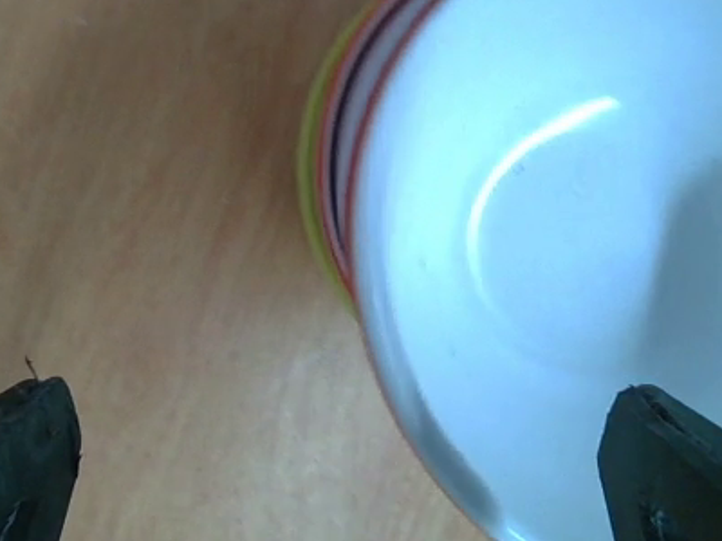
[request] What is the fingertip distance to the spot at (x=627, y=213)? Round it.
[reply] 4 in
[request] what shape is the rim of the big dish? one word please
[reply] round
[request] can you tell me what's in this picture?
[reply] a gripper's two dark fingers are over a wooden surface, with a shiny white dish sitting on a stack of others with colored rims.
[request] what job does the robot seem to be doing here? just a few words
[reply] handling stacked dishes
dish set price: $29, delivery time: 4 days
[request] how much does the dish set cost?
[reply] the dish set costs $29.
